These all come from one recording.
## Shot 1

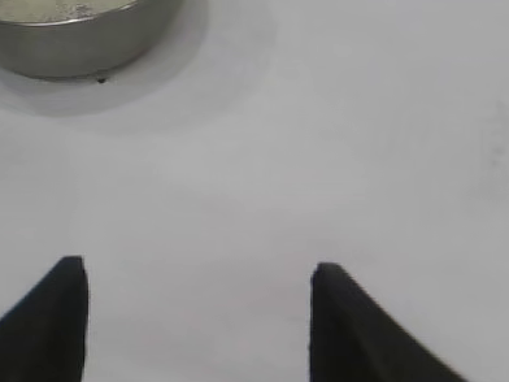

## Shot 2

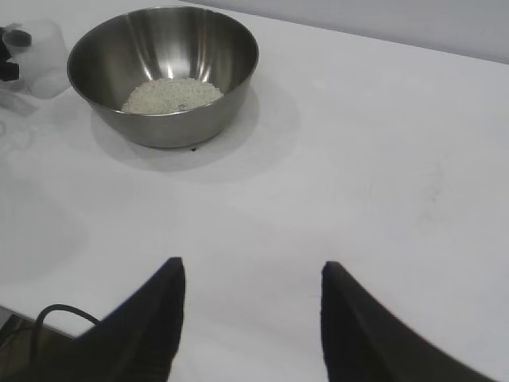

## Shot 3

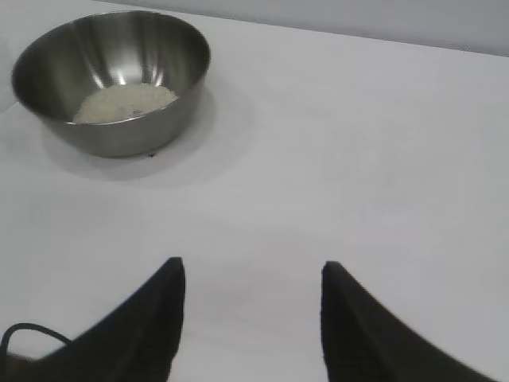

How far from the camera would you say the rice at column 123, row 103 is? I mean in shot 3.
48.0 cm or so.
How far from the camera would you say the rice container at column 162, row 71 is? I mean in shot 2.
It's roughly 51.6 cm from the lens.
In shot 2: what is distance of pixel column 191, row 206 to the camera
It's 41.9 cm away.
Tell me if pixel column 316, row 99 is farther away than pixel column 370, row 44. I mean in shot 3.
no
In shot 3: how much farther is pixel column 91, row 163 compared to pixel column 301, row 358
Around 13.1 cm deeper.
